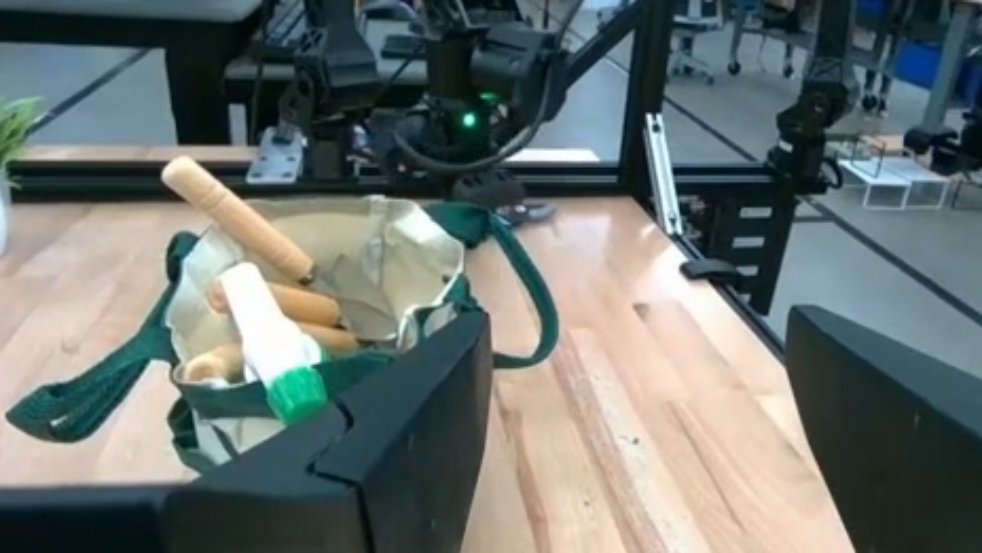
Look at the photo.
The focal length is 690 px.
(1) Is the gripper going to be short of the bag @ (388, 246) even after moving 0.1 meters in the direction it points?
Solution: yes
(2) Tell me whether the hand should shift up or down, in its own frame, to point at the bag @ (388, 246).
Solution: down
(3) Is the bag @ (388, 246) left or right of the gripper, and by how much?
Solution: 11.5 centimeters to the left
